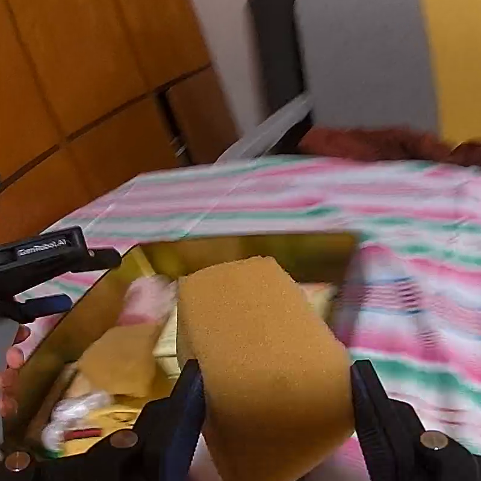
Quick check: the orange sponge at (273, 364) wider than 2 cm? Yes.
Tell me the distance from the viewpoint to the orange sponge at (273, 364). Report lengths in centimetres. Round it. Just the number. 11
